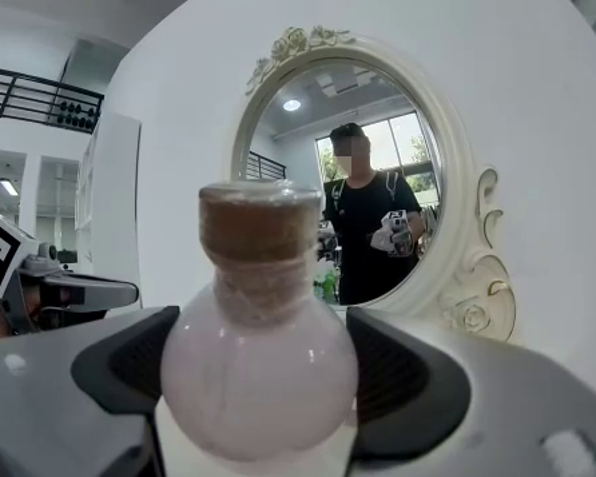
In the actual world, the spot at 333,206 is how far from the spot at 132,82? A rough figure will do. Reply in plain English.

The vector from the spot at 333,206 to the spot at 132,82 has a length of 200 centimeters.

How much distance separates the camera from the spot at 242,54? A rough figure will do. Reply in plain English.

The distance from the camera to the spot at 242,54 is 46 centimeters.

Compare the depth of the spot at 295,118 and the spot at 191,175. Which is farther? Reply in plain English.

Checking the spot at 295,118 against the spot at 191,175, the farther from the camera turns out to be the spot at 191,175.

In this picture, how far from the camera is the spot at 227,51? A rough figure will do. Reply in plain English.

The range from the camera to the spot at 227,51 is 49 centimeters.

For the log: distance between the spot at 295,118 and the spot at 149,155? A rough figure will do. Reply in plain English.

A string stretched from the spot at 295,118 to the spot at 149,155 would measure 87 centimeters.

i need the depth for the spot at 333,206
A rough figure will do. Reply in plain English.

The z-distance from the camera to the spot at 333,206 is 42 centimeters.

Figure out whether the spot at 132,82 or the spot at 149,155 is nearer the camera. Reply in plain English.

Of the spot at 149,155 and the spot at 132,82, the lower depth value goes to the spot at 149,155.

